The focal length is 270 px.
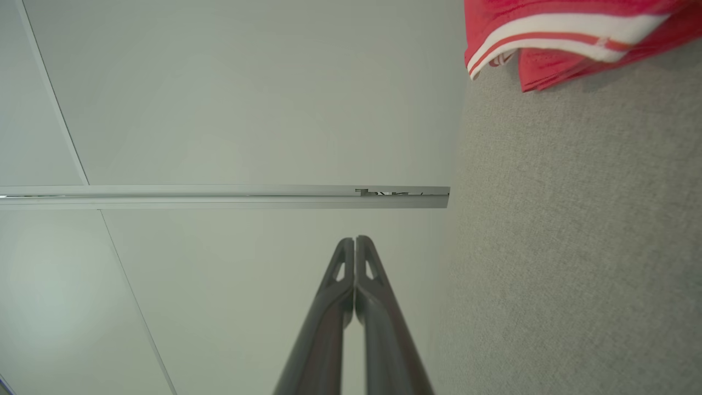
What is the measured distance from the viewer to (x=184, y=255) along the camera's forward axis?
0.874m

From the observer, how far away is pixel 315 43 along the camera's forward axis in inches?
24.12

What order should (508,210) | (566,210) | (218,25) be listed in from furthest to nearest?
(218,25)
(508,210)
(566,210)

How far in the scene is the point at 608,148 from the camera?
0.463 ft

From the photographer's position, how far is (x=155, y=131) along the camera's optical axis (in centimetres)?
71.2

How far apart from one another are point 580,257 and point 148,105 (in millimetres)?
900

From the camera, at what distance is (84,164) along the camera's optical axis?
2.492 ft

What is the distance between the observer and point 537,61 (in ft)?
0.489

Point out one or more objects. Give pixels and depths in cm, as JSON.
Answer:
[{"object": "garment", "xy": [565, 38], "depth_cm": 12.6}]

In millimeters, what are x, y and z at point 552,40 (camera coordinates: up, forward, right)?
(92, 133, 105)

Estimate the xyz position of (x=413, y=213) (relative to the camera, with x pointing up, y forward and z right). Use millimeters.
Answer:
(15, 775, 187)

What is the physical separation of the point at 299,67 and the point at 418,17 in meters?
0.289

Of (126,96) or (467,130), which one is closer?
(467,130)

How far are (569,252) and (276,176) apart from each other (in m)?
0.687

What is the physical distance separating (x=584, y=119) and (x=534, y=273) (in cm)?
11.0

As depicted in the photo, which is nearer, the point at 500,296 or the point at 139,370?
the point at 500,296

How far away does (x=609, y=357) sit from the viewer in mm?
137

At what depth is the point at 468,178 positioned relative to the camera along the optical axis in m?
0.331
